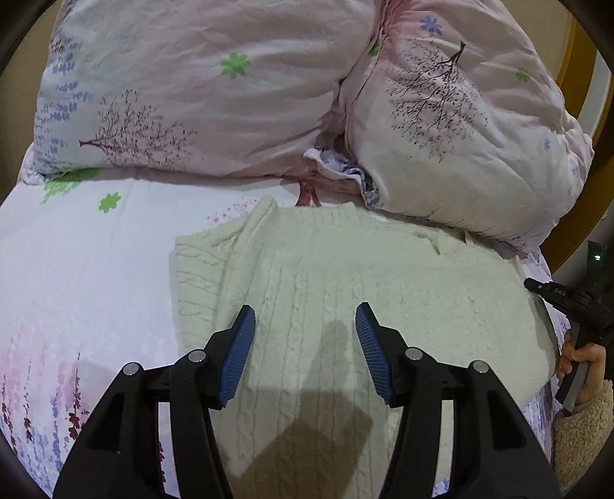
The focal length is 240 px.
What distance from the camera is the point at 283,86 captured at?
16.6cm

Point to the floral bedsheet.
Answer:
[77,269]

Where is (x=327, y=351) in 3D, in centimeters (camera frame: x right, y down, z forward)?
(1.2, 5.6, 12.4)

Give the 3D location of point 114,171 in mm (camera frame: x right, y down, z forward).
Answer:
(-211, -87, 185)

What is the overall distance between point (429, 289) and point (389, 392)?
0.13 m

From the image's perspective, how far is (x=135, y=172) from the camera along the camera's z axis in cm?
19.2

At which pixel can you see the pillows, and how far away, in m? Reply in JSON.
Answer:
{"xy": [200, 88], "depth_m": 0.141}

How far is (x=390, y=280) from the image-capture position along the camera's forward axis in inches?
6.60

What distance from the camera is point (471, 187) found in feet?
0.71

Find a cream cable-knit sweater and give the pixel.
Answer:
(345, 276)

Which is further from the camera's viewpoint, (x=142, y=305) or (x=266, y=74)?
(x=266, y=74)

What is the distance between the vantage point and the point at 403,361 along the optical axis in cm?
7.4

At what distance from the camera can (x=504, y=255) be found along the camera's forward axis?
0.34 m

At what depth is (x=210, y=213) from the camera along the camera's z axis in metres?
0.19

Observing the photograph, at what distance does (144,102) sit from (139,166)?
8.7cm

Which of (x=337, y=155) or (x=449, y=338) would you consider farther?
(x=337, y=155)

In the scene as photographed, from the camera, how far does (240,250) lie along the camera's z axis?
0.503ft

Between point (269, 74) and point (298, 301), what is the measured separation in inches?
6.96

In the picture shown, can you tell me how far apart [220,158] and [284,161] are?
2.56 inches

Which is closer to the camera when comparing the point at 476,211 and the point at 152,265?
the point at 152,265
